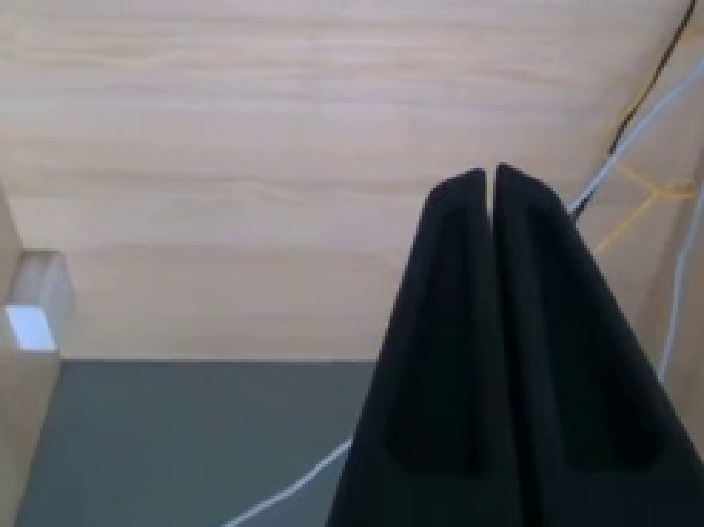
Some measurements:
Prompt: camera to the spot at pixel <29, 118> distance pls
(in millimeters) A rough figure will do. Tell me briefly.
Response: I'd say 966 millimetres.

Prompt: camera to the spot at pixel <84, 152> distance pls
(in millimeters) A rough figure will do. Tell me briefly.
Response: I'd say 997 millimetres.

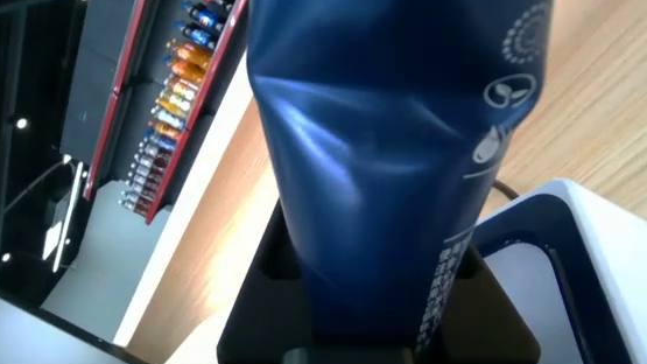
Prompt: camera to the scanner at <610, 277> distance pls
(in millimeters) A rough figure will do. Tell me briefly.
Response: I'd say 96 millimetres.

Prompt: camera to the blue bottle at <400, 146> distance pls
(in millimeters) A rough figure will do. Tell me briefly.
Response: I'd say 49 millimetres.

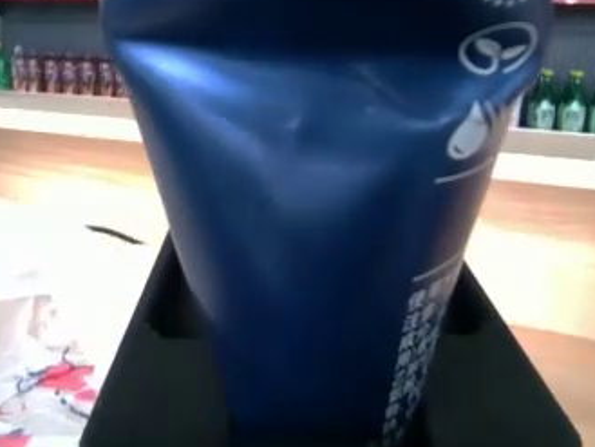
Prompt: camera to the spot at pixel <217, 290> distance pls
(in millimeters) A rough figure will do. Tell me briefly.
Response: I'd say 62 millimetres.

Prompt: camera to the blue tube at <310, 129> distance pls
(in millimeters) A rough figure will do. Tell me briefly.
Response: I'd say 49 millimetres.

